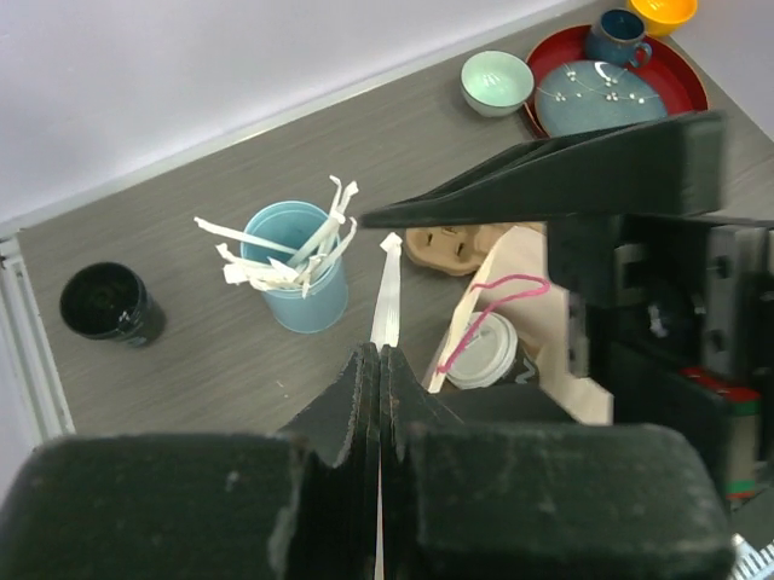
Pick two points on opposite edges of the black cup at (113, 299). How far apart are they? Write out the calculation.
Actual size ≈ 8.9 cm
Edges: (107, 339), (120, 264)
Size in the image = √((120 - 107)² + (339 - 264)²) = 76 px
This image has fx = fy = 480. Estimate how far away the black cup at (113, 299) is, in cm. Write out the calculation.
Distance = focal length × actual size / size in the image = 480 × 8.9 / 76 = 56.2 cm
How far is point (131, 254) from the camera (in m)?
0.657
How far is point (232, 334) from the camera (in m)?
0.621
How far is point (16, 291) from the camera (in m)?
0.653
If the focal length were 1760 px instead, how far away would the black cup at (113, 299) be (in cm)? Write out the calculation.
Distance = focal length × actual size / size in the image = 1760 × 8.9 / 76 = 206.1 cm
